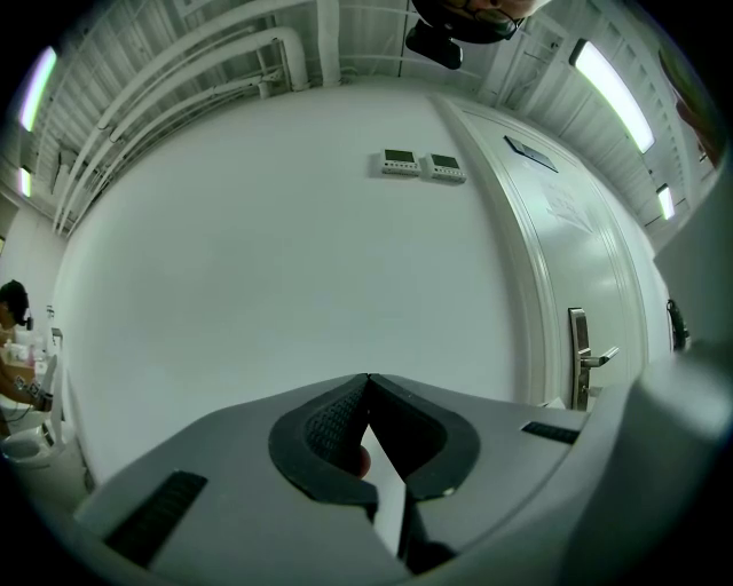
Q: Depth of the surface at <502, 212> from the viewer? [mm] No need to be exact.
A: approximately 316 mm
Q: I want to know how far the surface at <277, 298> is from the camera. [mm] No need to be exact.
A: approximately 253 mm
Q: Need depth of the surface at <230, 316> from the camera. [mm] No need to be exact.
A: approximately 243 mm
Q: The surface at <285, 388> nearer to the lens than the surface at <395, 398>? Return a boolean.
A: false
